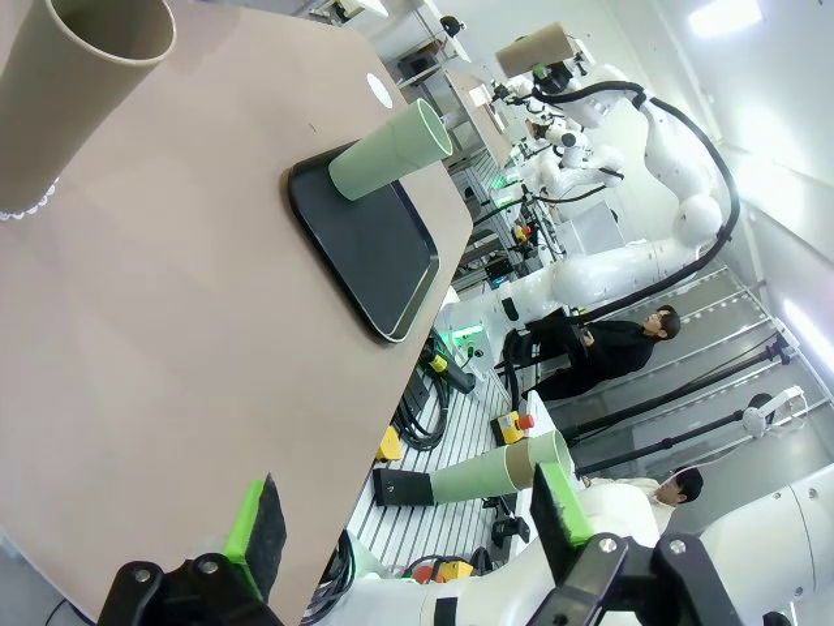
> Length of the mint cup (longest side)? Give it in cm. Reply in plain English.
I'd say 17.1 centimetres.
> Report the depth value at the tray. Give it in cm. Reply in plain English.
Maybe 67.5 centimetres.
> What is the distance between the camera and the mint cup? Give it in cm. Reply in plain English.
The camera is 55.5 centimetres from the mint cup.
